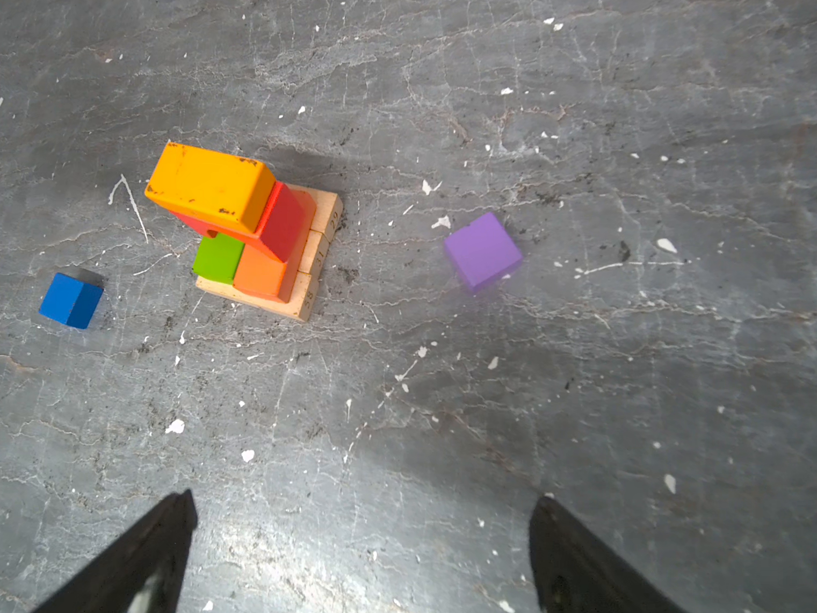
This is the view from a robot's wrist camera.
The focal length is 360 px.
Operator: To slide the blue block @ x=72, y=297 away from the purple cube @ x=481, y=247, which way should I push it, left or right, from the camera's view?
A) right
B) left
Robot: B)
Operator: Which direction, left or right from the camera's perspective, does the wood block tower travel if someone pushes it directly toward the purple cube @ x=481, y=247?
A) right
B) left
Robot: A)
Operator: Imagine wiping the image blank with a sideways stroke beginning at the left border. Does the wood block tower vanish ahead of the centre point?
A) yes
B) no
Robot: A)
